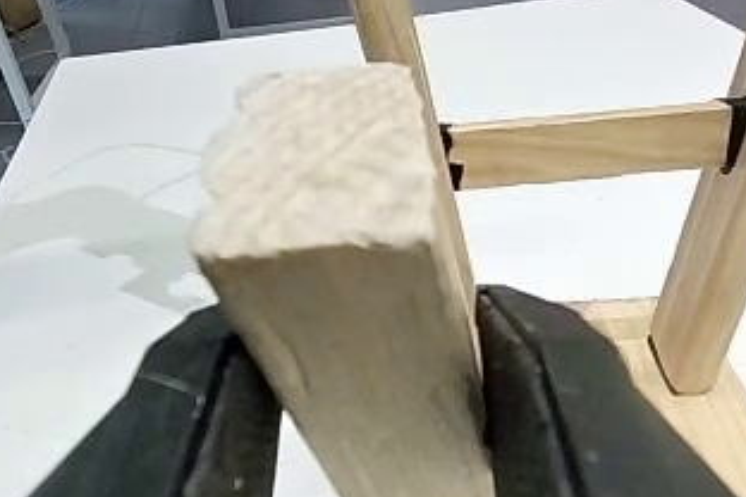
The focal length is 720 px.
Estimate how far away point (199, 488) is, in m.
0.06
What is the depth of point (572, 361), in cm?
7.6
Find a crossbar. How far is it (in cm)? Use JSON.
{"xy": [584, 146], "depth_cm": 20.2}
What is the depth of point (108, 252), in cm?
47.0
